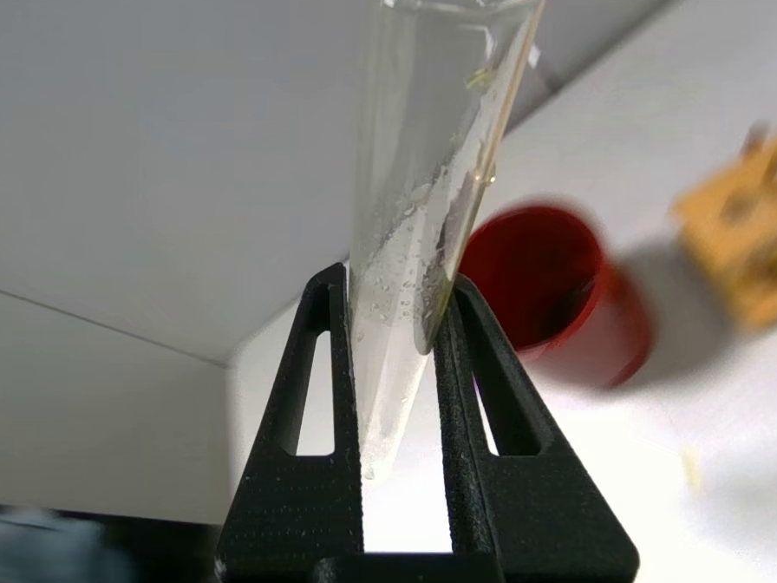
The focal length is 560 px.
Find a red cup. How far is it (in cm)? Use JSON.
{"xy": [563, 298], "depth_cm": 33.6}
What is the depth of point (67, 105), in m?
0.35
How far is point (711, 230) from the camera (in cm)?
21.6
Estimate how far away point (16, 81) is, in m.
0.34
